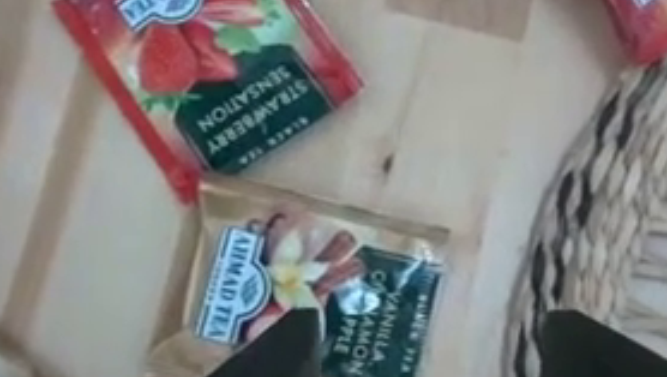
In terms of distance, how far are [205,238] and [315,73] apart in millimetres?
60

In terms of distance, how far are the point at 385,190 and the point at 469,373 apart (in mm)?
60

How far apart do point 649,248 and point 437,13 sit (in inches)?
3.85

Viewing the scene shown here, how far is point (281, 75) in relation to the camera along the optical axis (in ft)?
0.78

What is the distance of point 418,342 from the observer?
22.7 cm

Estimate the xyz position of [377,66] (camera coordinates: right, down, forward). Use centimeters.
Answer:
(1.4, -3.8, 24.3)

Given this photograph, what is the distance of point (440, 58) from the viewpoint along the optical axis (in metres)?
0.24

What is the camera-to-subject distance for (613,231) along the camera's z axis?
233mm

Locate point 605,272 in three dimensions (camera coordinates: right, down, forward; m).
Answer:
(0.082, 0.025, 0.230)

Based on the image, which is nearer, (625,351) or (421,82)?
(625,351)

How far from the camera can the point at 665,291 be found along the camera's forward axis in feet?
0.76

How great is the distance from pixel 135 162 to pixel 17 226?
3.9 centimetres

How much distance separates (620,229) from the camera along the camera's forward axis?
0.23 m

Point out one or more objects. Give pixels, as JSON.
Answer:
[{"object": "beige sachet", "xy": [313, 298]}]

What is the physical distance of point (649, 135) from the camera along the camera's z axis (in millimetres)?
239

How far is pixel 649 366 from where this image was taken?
3.31 inches
